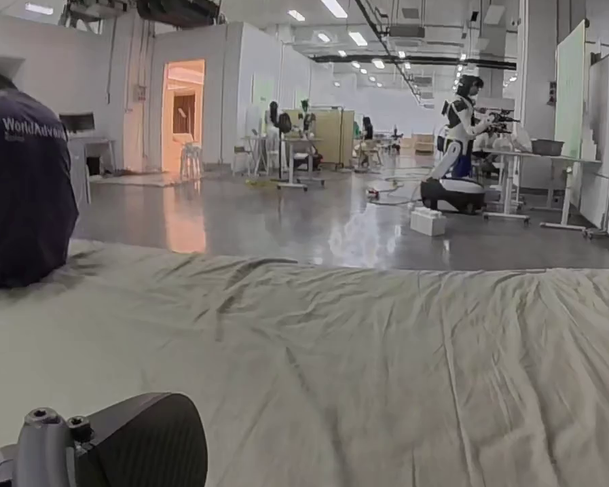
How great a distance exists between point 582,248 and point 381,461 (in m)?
3.057

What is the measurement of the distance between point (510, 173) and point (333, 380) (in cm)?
433.6

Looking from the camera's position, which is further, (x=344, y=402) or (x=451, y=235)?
(x=451, y=235)

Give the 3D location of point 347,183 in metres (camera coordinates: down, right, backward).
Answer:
(-0.968, 0.683, -6.131)

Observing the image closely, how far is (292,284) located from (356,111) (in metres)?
6.743

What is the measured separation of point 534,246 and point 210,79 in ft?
21.181

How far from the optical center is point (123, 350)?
0.621 meters

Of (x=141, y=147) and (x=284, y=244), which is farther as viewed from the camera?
(x=141, y=147)

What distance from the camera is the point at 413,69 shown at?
6.623m

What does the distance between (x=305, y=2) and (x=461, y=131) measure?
5229 mm

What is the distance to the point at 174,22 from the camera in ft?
21.443

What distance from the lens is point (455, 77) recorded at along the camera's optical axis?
634.3 centimetres

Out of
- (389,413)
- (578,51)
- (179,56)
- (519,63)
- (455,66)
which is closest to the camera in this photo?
(389,413)

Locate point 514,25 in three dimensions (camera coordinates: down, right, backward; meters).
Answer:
(-4.016, 3.608, -5.481)

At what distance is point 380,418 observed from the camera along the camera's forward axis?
1.483ft

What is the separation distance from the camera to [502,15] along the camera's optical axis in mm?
5529

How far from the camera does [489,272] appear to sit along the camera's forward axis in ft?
3.003

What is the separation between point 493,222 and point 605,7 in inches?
189.63

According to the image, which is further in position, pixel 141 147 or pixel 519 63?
pixel 141 147

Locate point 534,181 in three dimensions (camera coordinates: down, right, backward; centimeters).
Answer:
(-84.6, 315.5, -461.1)

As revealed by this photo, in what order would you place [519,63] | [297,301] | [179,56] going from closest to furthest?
[297,301], [519,63], [179,56]

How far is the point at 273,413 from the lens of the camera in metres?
0.474

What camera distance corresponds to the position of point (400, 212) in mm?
4107
